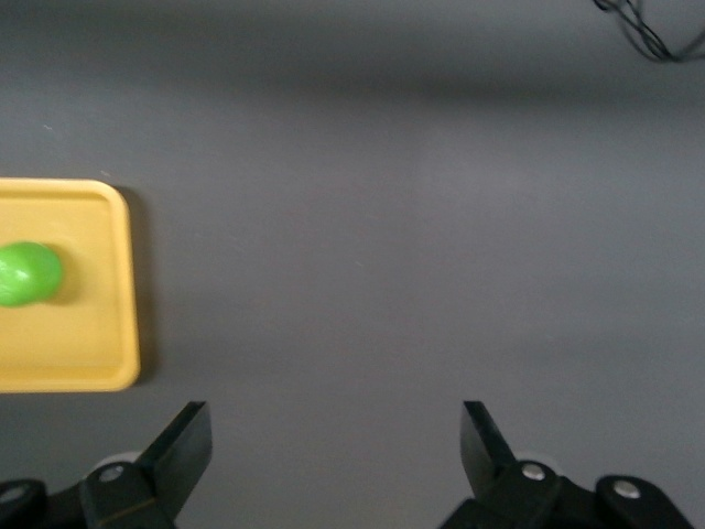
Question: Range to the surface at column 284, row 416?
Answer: about 60.0 cm

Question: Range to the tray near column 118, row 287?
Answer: about 54.8 cm

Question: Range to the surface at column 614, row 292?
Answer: about 60.3 cm

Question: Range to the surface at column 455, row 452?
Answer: about 63.1 cm

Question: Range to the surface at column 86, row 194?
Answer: about 50.7 cm

